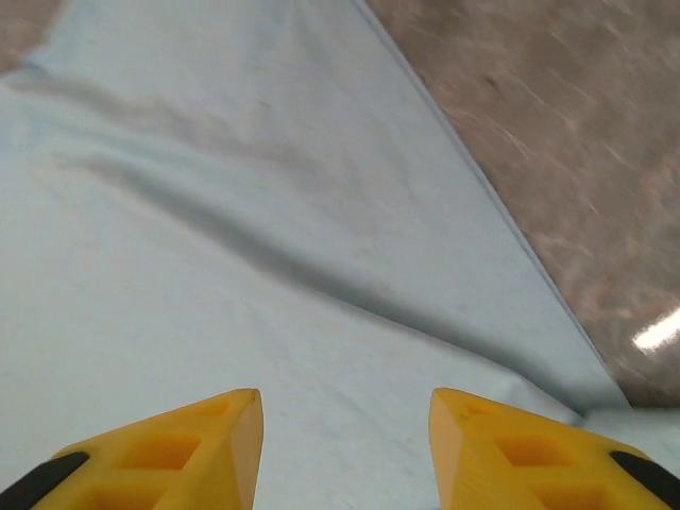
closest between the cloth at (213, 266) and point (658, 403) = point (658, 403)
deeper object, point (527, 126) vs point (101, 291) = point (101, 291)
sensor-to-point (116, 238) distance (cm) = 26.9
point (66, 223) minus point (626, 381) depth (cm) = 9.9
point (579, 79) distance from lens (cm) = 17.2
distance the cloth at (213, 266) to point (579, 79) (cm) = 20.8
